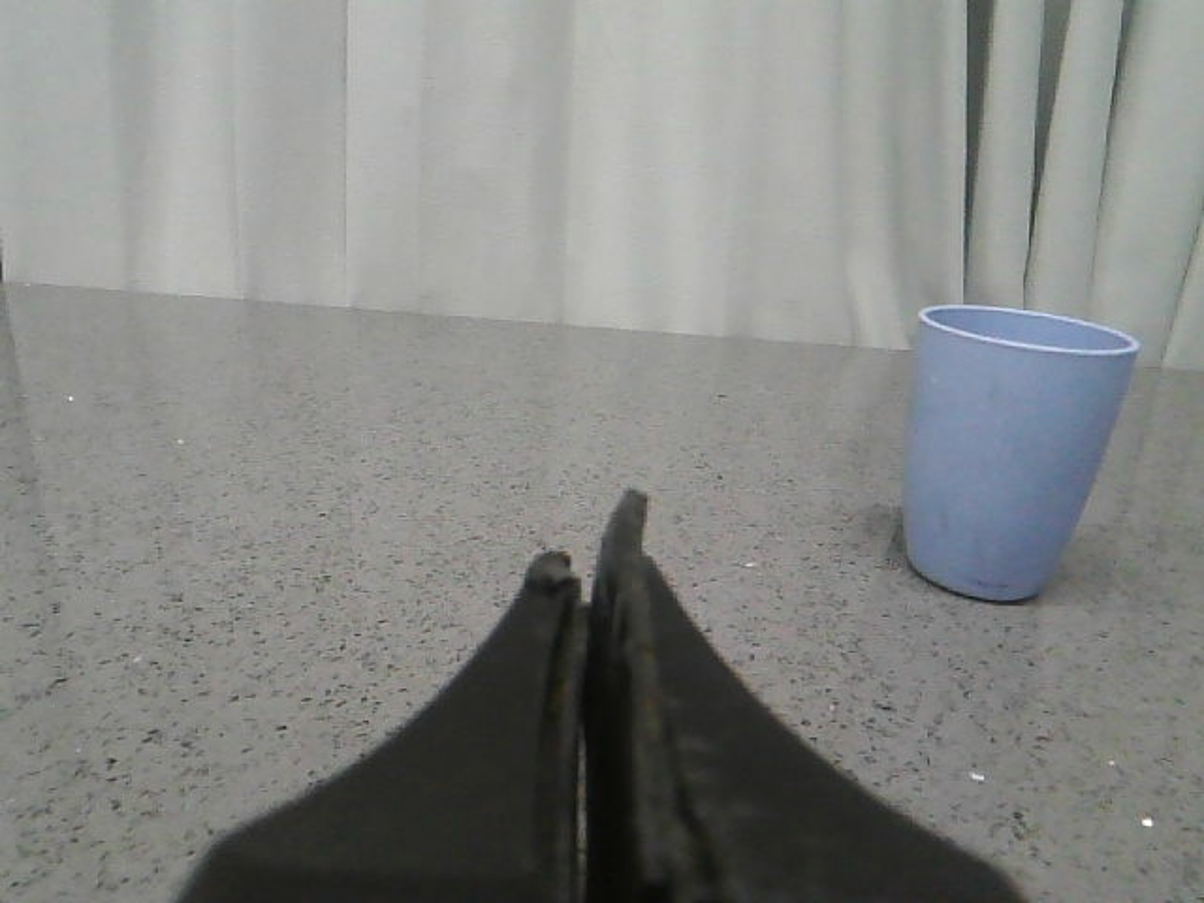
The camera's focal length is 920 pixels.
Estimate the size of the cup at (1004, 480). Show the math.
Real span ~ 12.0 cm
Endpoints: (985, 599), (1032, 313)
Span in pixels = sqrt((1032 - 985)**2 + (599 - 313)**2) = 290 px
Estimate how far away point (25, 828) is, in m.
0.220
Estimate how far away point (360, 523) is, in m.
0.392
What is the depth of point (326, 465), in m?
0.452
